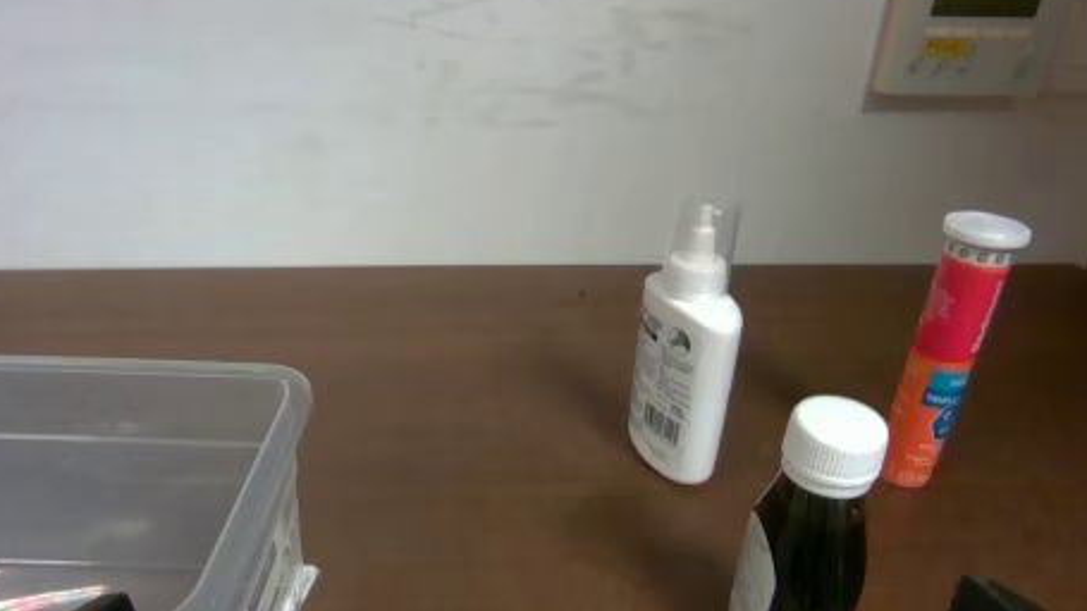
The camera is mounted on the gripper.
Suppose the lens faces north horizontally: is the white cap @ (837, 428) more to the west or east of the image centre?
East.
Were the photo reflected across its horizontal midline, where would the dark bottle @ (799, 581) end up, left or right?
Right.
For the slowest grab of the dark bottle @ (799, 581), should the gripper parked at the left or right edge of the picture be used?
Left.
